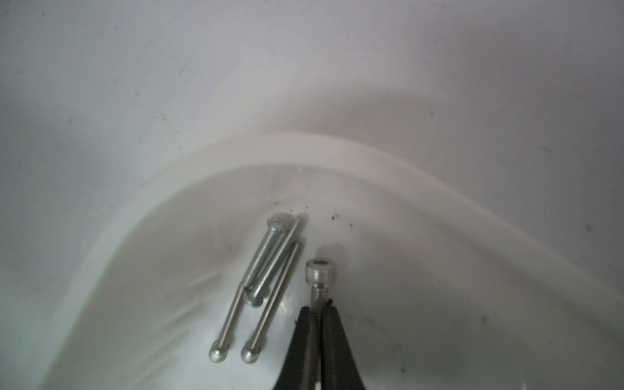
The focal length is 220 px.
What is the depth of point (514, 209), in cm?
9.3
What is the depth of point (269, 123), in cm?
10.8
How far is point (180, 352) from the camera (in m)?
0.110
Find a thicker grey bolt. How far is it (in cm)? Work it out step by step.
Pixel: (254, 295)
Endpoints: (250, 304), (296, 216)
Apparent size = sqrt((296 - 250)^2 + (304 - 216)^2) = 99 px
Actual size: about 4.4 cm
Depth = focal length * actual size / apparent size = 220 * 4.4 / 99 = 9.8 cm
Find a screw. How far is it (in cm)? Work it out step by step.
Pixel: (250, 354)
Endpoints: (246, 362), (301, 243)
Apparent size = sqrt((301 - 246)^2 + (362 - 243)^2) = 131 px
Actual size: about 5.9 cm
Depth = focal length * actual size / apparent size = 220 * 5.9 / 131 = 9.9 cm
